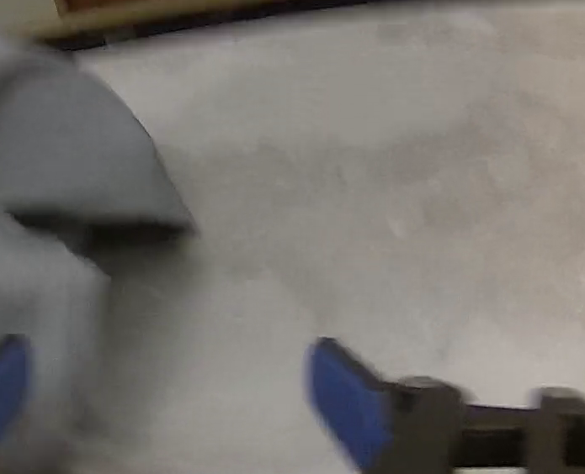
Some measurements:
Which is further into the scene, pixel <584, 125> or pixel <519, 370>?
That's pixel <584, 125>.

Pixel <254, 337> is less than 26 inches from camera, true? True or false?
true

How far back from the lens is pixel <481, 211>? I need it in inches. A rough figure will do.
Somewhere near 13 inches.

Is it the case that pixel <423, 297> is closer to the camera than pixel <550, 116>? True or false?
true

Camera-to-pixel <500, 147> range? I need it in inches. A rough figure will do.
Close to 15 inches.

